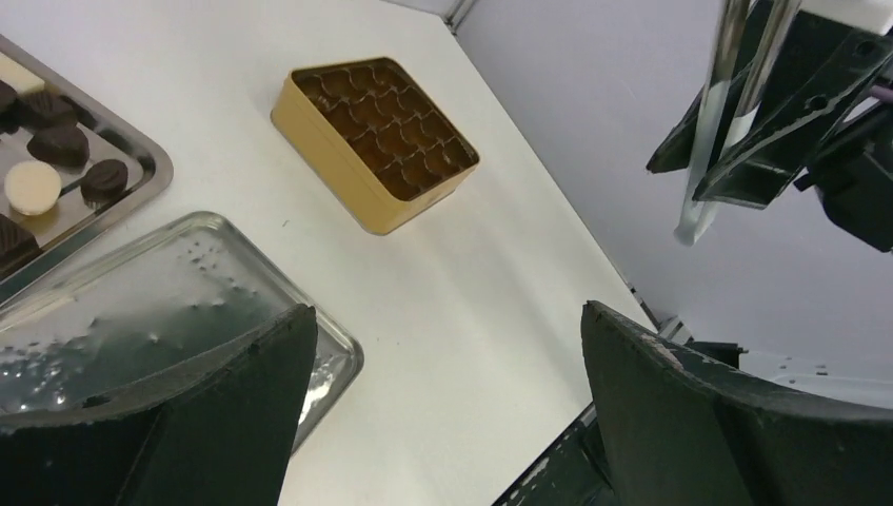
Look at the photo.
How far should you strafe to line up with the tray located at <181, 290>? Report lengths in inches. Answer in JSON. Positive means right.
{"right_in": -7.8}
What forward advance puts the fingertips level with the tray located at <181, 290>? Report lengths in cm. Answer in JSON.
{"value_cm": 11.1}
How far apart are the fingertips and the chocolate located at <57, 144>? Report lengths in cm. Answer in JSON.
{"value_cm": 34.6}
